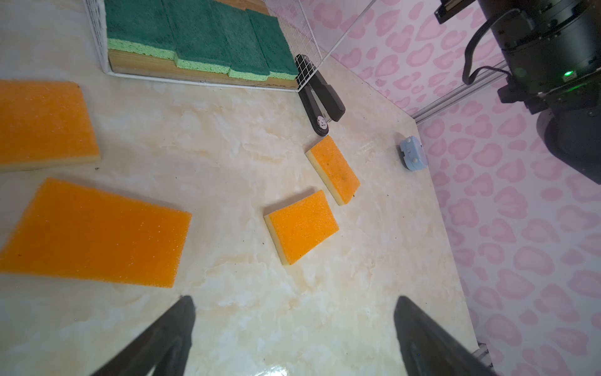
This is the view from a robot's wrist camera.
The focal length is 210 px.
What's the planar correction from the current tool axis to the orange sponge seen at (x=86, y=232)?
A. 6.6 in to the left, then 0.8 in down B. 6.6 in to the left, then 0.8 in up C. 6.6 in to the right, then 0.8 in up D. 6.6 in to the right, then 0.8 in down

A

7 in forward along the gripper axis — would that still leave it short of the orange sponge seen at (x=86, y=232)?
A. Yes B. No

B

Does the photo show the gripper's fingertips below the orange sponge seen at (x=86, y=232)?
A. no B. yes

B

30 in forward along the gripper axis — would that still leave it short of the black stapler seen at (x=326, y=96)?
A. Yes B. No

B

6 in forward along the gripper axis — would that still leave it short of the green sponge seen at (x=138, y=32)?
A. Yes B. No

A

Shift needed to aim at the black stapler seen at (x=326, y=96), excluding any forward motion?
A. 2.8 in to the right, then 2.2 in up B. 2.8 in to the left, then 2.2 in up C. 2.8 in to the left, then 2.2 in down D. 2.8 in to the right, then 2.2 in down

A

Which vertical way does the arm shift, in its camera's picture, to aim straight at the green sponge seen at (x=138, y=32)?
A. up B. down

A

